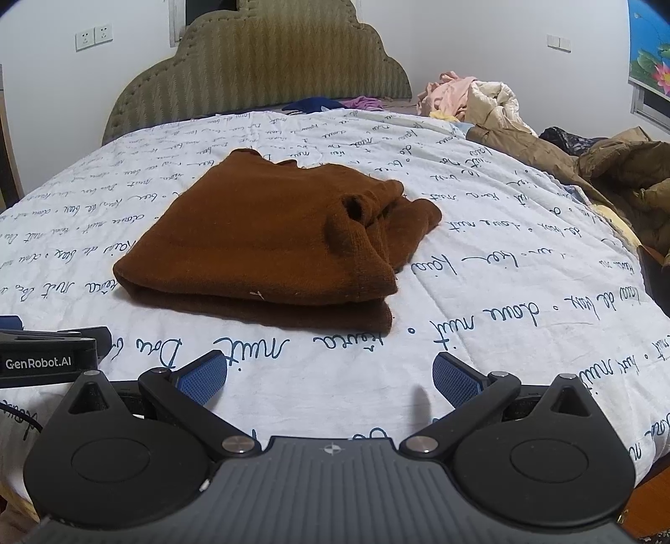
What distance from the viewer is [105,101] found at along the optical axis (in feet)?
2.956

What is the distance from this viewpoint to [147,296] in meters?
0.204

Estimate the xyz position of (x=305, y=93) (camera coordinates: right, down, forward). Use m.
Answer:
(-0.147, -1.067, 1.542)

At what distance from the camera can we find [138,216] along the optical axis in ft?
1.054

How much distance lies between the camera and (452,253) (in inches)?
10.23

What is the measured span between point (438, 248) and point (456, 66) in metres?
2.323

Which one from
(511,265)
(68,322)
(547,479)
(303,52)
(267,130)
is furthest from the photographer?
(303,52)

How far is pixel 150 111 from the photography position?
1.045 m

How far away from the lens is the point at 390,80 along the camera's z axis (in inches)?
75.51

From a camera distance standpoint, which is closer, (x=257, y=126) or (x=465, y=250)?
(x=465, y=250)

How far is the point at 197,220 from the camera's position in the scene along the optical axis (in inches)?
9.32

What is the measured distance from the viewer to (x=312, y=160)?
0.467 metres

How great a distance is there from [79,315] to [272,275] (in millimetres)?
165

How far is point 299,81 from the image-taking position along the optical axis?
4.826 feet

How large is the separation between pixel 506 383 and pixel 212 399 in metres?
0.139

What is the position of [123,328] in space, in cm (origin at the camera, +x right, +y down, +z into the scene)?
(-14.5, 3.3, 18.0)

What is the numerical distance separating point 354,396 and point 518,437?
0.110m

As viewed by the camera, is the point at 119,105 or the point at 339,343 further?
the point at 119,105

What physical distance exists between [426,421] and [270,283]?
0.389ft

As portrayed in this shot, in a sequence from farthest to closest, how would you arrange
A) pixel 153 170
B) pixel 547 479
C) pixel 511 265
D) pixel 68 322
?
pixel 153 170 → pixel 511 265 → pixel 68 322 → pixel 547 479

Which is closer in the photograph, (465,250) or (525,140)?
(465,250)

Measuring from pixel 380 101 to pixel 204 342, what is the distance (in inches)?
57.75

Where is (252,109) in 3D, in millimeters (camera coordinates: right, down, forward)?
(-404, -880, 1386)
